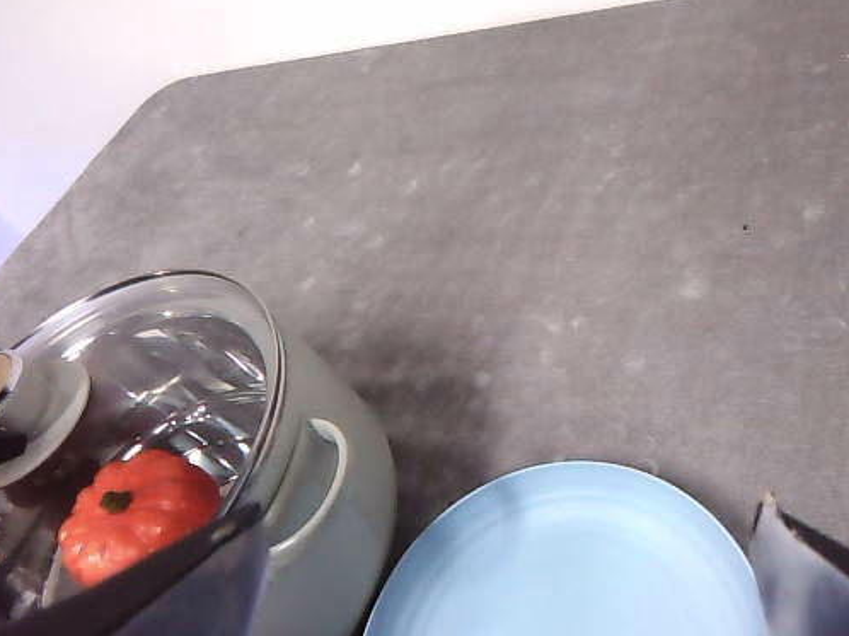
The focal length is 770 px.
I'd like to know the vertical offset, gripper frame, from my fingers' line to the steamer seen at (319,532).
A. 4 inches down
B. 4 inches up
A
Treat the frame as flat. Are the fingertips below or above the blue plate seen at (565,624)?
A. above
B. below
A
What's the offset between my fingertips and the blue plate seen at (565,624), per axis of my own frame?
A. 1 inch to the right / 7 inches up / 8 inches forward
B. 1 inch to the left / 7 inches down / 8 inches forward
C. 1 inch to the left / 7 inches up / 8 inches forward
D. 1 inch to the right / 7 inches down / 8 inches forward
D
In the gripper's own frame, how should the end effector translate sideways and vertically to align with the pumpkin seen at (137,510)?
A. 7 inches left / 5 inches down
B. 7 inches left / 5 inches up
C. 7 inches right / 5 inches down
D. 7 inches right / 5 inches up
A
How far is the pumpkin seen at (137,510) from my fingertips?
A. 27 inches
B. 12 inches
B
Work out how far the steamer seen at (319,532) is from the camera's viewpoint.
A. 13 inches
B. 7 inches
A
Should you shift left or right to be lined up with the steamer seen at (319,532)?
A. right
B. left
B
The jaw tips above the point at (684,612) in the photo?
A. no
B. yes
B
